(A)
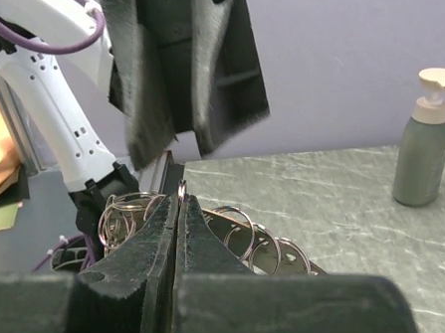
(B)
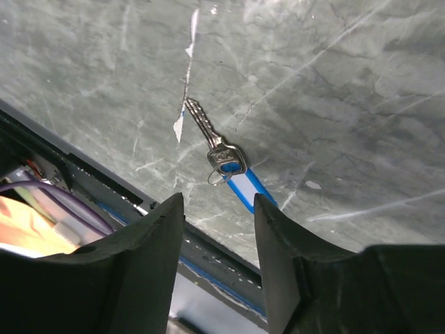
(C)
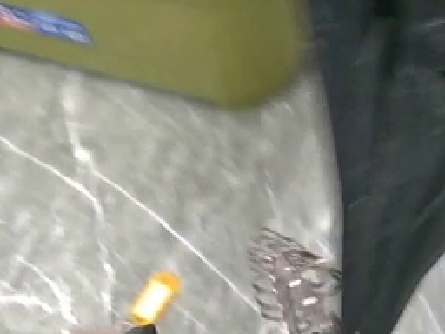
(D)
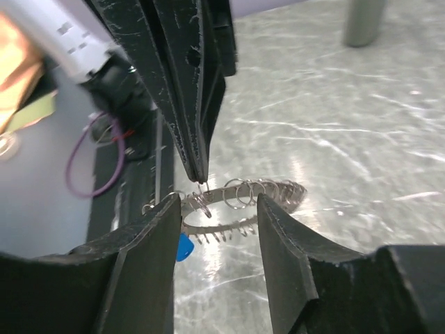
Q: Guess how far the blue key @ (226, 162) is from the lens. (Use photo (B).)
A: 0.166 meters.
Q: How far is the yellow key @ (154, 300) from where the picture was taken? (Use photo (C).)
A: 0.531 meters.
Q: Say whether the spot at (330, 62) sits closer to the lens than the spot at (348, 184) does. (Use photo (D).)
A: No.
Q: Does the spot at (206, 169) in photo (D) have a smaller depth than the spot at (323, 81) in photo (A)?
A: Yes.
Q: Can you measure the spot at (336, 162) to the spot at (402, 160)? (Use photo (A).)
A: 0.159 meters.
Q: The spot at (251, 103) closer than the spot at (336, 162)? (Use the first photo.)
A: Yes.
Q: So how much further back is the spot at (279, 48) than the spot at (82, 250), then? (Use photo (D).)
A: 0.507 meters.
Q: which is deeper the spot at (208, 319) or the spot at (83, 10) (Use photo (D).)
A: The spot at (83, 10).
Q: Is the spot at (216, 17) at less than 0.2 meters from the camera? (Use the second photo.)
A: Yes.
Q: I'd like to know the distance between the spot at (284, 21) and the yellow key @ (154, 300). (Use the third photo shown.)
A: 0.238 meters.
